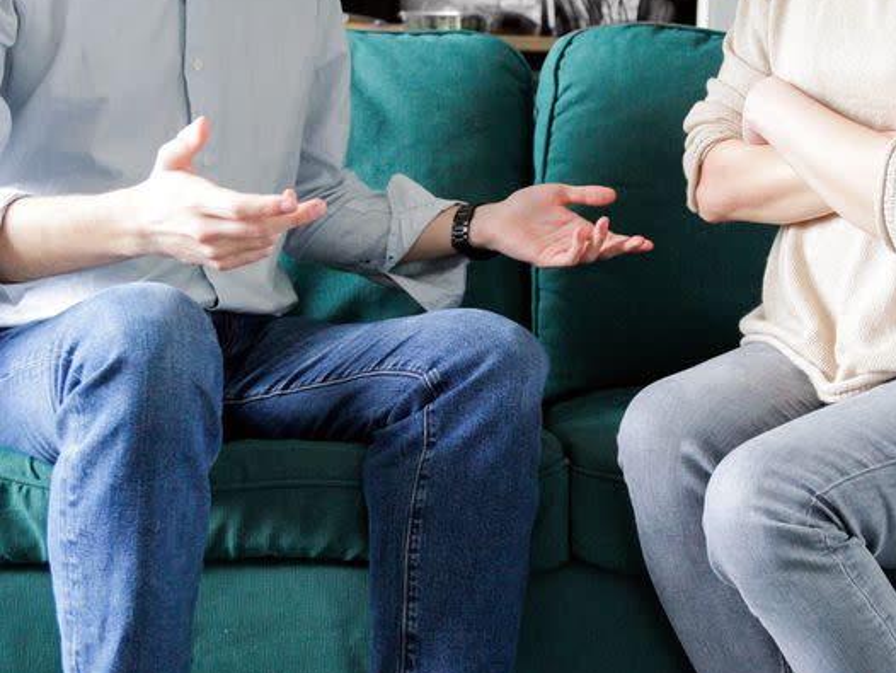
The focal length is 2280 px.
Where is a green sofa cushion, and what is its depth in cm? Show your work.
Pixel: (643, 161)
Opposite edges: (626, 28), (646, 382)
Apparent span = sqrt((646 - 626)^2 + (382 - 28)^2) = 355 px
Actual span: about 44.0 cm
Distance from the camera = focal length * actual span / apparent span = 2280 * 44.0 / 355 = 282.6 cm
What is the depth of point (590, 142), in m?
2.840
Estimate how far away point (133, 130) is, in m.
2.401
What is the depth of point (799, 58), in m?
2.401
